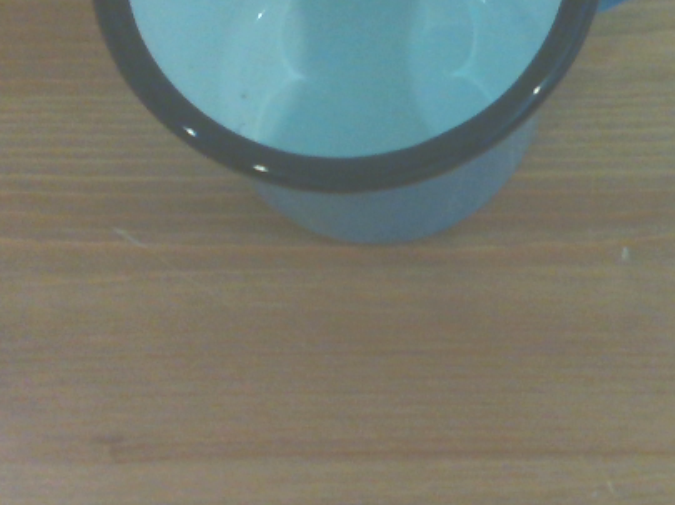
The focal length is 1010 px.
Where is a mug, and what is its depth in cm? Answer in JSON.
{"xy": [349, 12], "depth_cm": 24.7}
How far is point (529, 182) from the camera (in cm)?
24.7
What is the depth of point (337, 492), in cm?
23.5
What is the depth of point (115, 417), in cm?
24.0
